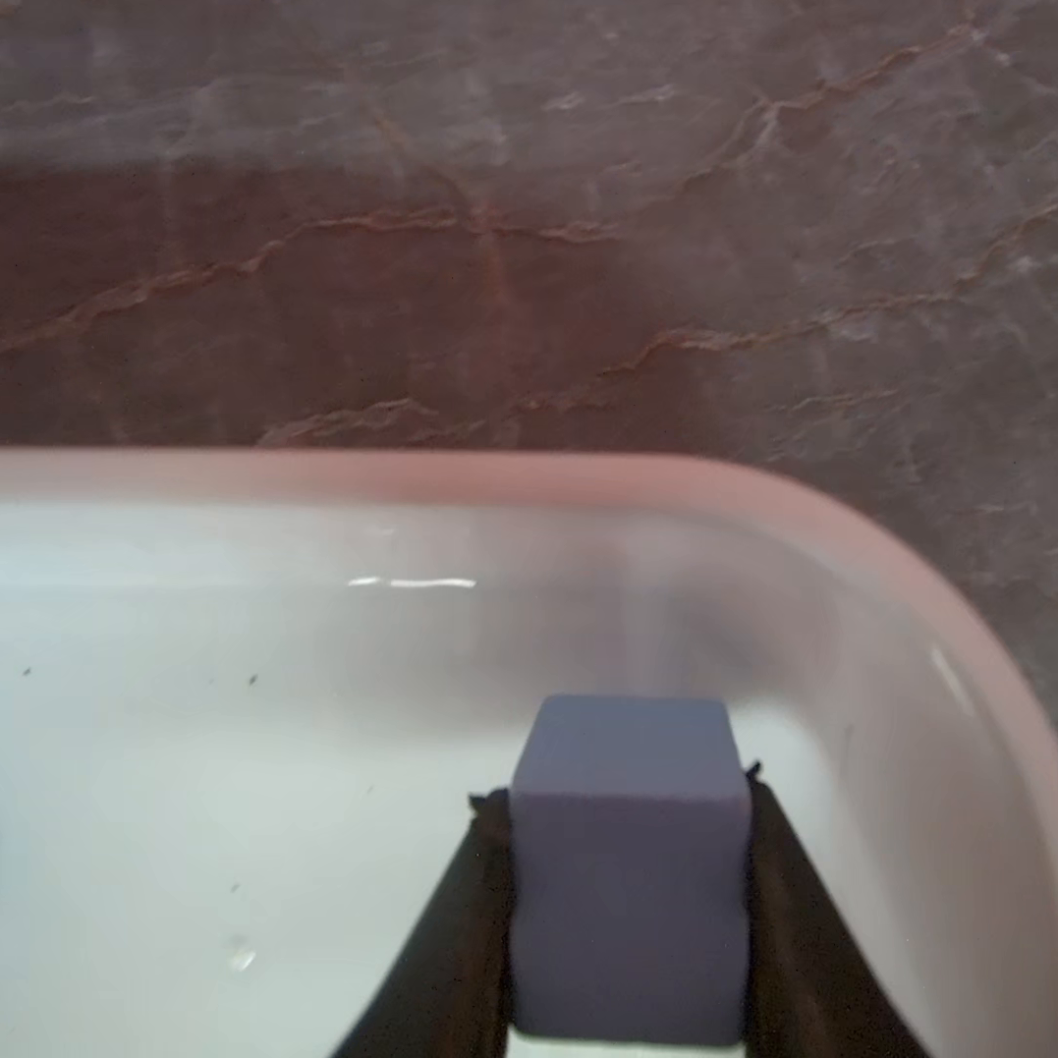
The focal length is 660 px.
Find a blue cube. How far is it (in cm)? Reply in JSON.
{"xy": [630, 794], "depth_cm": 7.8}
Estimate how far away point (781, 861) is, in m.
0.077
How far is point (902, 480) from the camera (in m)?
0.143
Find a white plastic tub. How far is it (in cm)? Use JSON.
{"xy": [204, 671], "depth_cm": 12.9}
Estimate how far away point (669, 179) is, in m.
0.149
